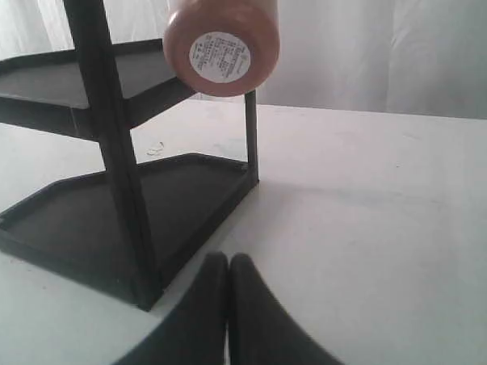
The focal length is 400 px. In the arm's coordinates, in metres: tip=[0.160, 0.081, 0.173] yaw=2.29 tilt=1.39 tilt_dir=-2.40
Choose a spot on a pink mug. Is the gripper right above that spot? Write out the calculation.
Pink mug: pixel (221, 45)
Spot straight below the gripper: below the picture
Offset right in the picture ≈ 0.001 m
Offset up in the picture ≈ 0.203 m
Picture right, in the arm's axes = (cos(yaw), sin(yaw)) = (cos(2.29), sin(2.29)) = (-0.659, 0.752)
Picture up, in the arm's axes = (-sin(yaw), cos(yaw)) = (-0.752, -0.659)
Move = offset right × picture right + offset up × picture up = 0.001 × (-0.659, 0.752) + 0.203 × (-0.752, -0.659) = (-0.153, -0.133) m
Goal = tip + move = (0.160, 0.081) + (-0.153, -0.133) = (0.007, -0.052) m
Length of the move = √((-0.153)² + (-0.133)²) = 0.203 m
Lined up (within 0.02 m)? 0.203 ≥ 0.02, so no
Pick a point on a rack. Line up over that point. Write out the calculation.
Rack: pixel (107, 161)
Spot straight below the gripper: below the picture
Offset right in the picture ≈ -0.088 m
Offset up in the picture ≈ 0.161 m
Picture right, in the arm's axes = (cos(yaw), sin(yaw)) = (cos(2.29), sin(2.29)) = (-0.659, 0.752)
Picture up, in the arm's axes = (-sin(yaw), cos(yaw)) = (-0.752, -0.659)
Move = offset right × picture right + offset up × picture up = -0.088 × (-0.659, 0.752) + 0.161 × (-0.752, -0.659) = (-0.063, -0.172) m
Goal = tip + move = (0.160, 0.081) + (-0.063, -0.172) = (0.097, -0.091) m
Length of the move = √((-0.063)² + (-0.172)²) = 0.183 m
Lined up before moving (within 0.02 m)? 0.183 ≥ 0.02, so no
